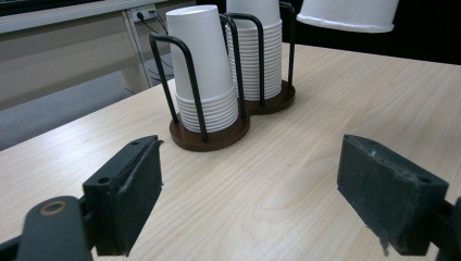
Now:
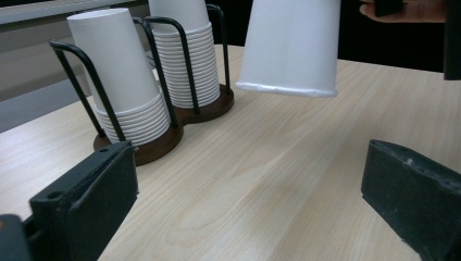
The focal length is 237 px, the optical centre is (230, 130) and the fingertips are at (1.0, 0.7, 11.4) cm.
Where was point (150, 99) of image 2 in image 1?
[227, 90]
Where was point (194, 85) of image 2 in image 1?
[263, 78]
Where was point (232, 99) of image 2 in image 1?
[293, 94]
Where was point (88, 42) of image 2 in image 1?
[184, 36]
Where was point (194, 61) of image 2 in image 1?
[265, 55]
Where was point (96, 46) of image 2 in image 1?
[190, 39]
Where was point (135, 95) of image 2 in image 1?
[215, 85]
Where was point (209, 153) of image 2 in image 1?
[278, 143]
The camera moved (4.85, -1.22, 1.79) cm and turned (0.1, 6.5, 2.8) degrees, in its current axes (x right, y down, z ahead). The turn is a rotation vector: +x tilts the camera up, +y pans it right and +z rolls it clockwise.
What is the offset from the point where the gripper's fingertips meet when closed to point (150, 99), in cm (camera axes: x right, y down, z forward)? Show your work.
Same point in image 1: (227, 90)
Lens distortion: small
Corrected for the turn = (227, 90) rotated by (-0.1, -6.5, -2.8) degrees = (198, 91)
Disparity in x = 198 - 150 = 48 px
Pixels from centre = 198 - 230 = -32 px
Depth = (focal length · move right - pixels from centre · move ahead) / disparity = (237 · 4.85 - (-32) · 1.79) / 48 = (1149.45 - (-57.28)) / 48 = 1206.73 / 48 = 25.1 cm
Right of the camera = (x - centre x) · depth / focal length = (150 - 230) · 25.1 / 237 = -8.5 cm
Down from the camera = (y - centre y) · depth / focal length = (99 - 130) · 25.1 / 237 = -3.3 cm
Offset = (right, down, depth) - fingertips = (-8.5, -3.3, 25.1) - (1.0, 0.7, 11.4) = (-9.5, -4.0, 13.7) cm
Between the fingers? no
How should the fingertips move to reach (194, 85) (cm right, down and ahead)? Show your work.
Same point in image 1: (263, 78)
Lens distortion: small
Corrected for the turn = (263, 78) rotated by (-0.1, -6.5, -2.8) degrees = (233, 78)
Disparity in x = 233 - 194 = 39 px
Pixels from centre = 233 - 230 = 3 px
Depth = (focal length · move right - pixels from centre · move ahead) / disparity = (237 · 4.85 - 3 · 1.79) / 39 = (1149.45 - 5.37) / 39 = 1144.08 / 39 = 29.3 cm
Right of the camera = (x - centre x) · depth / focal length = (194 - 230) · 29.3 / 237 = -4.5 cm
Down from the camera = (y - centre y) · depth / focal length = (85 - 130) · 29.3 / 237 = -5.6 cm
Offset = (right, down, depth) - fingertips = (-4.5, -5.6, 29.3) - (1.0, 0.7, 11.4) = (-5.5, -6.3, 17.9) cm
Between the fingers? no
